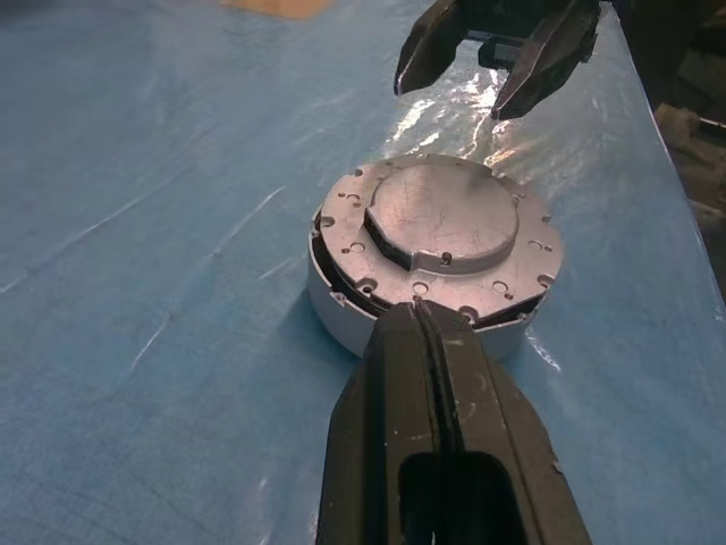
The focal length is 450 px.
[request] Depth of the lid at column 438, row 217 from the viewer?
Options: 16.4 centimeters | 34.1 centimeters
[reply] 16.4 centimeters
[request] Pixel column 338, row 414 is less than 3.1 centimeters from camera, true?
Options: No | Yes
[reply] No
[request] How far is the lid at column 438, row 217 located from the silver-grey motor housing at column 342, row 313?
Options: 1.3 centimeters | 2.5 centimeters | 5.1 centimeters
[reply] 5.1 centimeters
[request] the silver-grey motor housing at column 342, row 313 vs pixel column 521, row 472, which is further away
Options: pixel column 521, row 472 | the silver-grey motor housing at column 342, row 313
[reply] the silver-grey motor housing at column 342, row 313
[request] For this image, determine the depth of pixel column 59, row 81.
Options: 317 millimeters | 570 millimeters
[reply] 317 millimeters
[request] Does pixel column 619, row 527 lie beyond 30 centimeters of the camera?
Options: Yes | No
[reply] No
